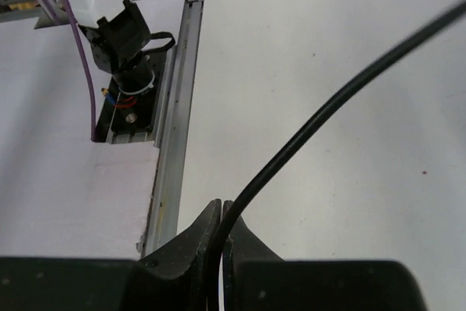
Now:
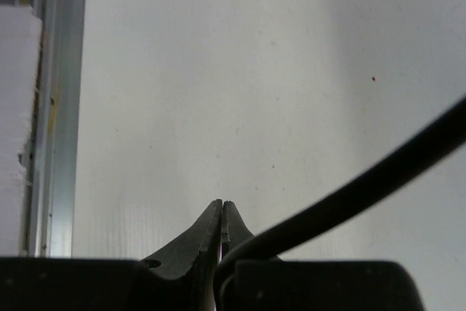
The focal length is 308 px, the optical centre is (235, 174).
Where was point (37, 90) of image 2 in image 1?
[152, 197]
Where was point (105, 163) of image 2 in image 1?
hidden
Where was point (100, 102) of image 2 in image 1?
[194, 203]
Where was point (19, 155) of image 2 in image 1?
[137, 244]
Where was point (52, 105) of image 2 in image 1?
[161, 207]
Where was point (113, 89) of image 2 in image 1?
[204, 194]
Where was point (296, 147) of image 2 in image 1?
[354, 236]
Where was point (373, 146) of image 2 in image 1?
[432, 233]
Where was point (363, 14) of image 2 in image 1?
[408, 119]
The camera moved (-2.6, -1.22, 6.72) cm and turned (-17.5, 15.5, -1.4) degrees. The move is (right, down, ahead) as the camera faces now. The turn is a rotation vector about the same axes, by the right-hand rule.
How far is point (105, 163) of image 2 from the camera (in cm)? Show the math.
In image 1: hidden, so can't triangulate
Estimated depth ~ 29.1 cm
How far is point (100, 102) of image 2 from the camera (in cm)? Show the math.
In image 1: (194, 203)
Lens distortion: small
Corrected for the turn = (194, 203) rotated by (17.5, -15.5, 1.4) degrees = (102, 104)
Disparity in x = 102 - 100 = 2 px, too small to triangulate
Estimated depth ~ 30.5 cm
